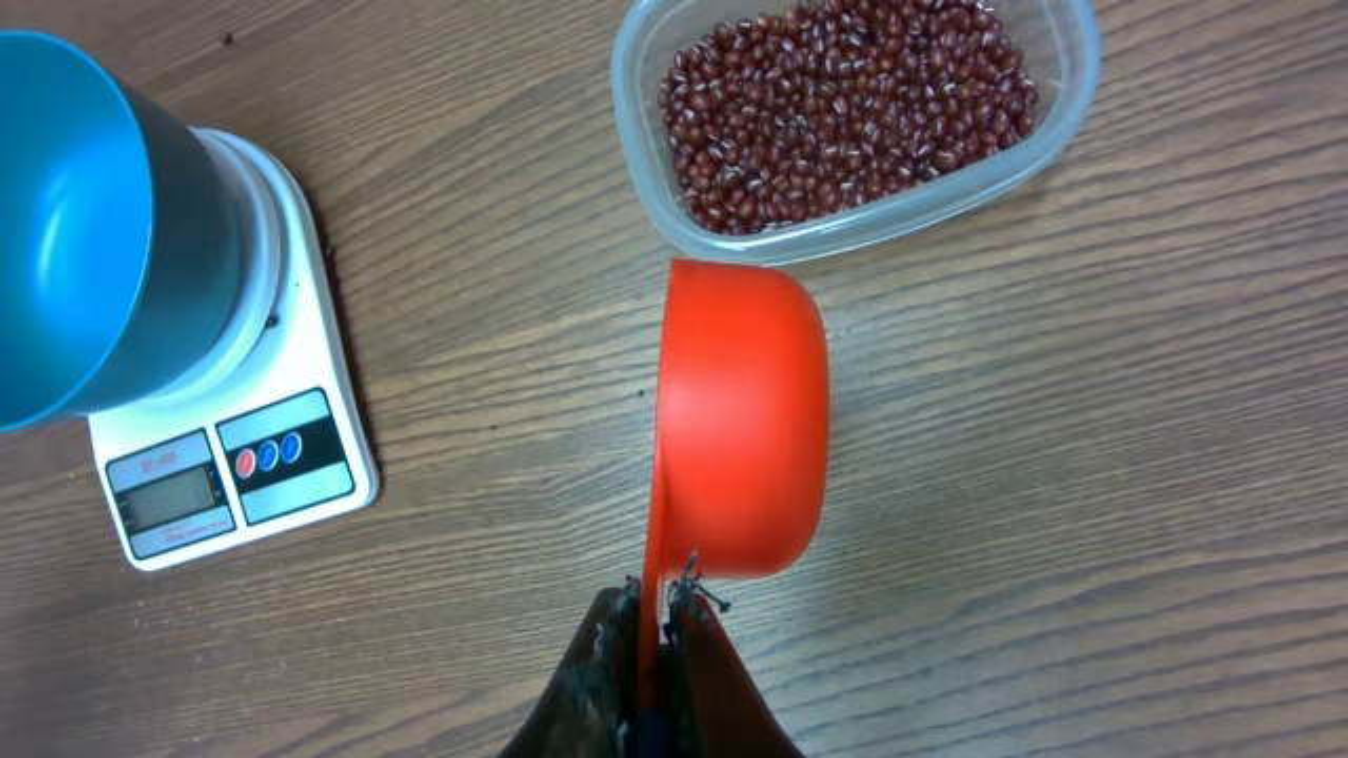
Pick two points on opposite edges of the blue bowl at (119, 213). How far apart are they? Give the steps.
Real span ≈ 12.8 cm
Opposite edges: (121, 85), (121, 403)
Span in the image = 403 - 85 = 318 px
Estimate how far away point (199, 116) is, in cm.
38.9
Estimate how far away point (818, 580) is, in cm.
29.6
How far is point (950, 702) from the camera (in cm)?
28.1
